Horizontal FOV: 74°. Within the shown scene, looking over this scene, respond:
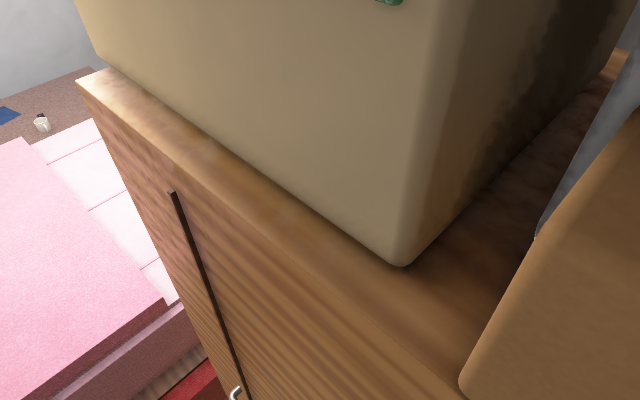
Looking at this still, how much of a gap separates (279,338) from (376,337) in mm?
253

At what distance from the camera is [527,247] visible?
38.8 cm

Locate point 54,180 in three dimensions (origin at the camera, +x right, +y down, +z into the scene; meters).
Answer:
(-1.461, -0.107, 2.324)

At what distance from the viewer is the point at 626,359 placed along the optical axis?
178 millimetres

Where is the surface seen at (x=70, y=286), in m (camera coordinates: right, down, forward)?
(-1.091, 0.378, 1.847)

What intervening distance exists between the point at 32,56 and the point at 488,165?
4295 mm

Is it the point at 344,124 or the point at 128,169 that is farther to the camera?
the point at 128,169

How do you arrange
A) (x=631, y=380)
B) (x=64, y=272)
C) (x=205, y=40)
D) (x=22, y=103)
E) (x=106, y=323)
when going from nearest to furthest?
(x=631, y=380)
(x=205, y=40)
(x=106, y=323)
(x=64, y=272)
(x=22, y=103)

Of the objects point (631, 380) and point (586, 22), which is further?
point (586, 22)

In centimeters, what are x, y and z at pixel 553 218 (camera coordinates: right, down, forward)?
(10.0, 0.8, 18.0)

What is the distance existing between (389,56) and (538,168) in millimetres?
298

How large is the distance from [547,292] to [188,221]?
1.569 feet

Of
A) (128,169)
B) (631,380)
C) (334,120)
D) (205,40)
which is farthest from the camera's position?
(128,169)

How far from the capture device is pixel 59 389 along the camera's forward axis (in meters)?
1.633

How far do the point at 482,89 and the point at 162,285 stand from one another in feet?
6.272

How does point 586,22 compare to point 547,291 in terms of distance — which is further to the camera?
point 586,22

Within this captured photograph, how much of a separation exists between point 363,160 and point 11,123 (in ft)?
12.246

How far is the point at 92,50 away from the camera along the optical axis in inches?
154.22

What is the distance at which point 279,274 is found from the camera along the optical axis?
0.429 meters

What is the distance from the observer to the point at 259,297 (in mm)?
527

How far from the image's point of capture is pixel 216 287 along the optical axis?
0.673m

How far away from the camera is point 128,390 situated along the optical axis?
189.0cm

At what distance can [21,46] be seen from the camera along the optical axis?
3.501 metres
